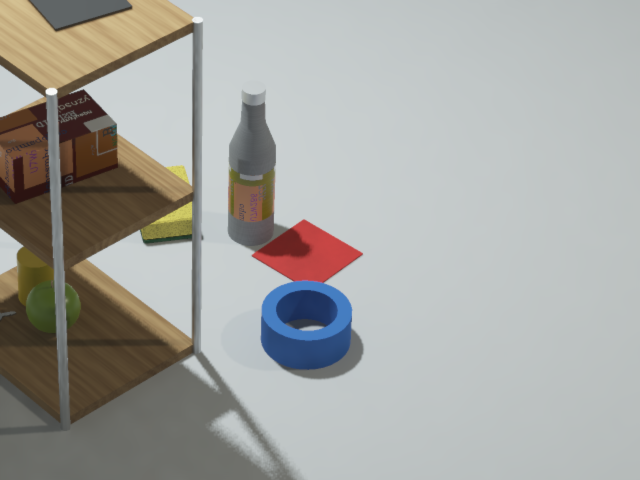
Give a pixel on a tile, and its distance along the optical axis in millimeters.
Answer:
(307, 253), 3189 millimeters

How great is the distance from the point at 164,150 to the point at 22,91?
0.239 m

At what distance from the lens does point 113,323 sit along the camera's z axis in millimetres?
3054

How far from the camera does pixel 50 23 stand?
8.890ft

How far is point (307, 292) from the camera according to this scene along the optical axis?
10.060 ft

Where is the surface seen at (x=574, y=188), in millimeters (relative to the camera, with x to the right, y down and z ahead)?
(341, -69, 3318)

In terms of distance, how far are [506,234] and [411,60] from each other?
1.325ft

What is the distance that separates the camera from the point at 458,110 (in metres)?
3.446

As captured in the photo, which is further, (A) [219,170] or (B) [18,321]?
(A) [219,170]

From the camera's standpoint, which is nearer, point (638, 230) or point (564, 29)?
point (638, 230)

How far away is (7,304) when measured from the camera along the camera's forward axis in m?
3.075

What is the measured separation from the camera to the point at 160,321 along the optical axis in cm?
306.0

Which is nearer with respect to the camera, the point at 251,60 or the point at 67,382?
the point at 67,382

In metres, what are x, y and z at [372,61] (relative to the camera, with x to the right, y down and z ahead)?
(0.075, -0.255, 3.530)

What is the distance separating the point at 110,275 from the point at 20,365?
212 mm

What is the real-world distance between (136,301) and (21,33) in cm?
50.2

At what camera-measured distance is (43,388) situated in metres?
2.960

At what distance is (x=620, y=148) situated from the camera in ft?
11.125
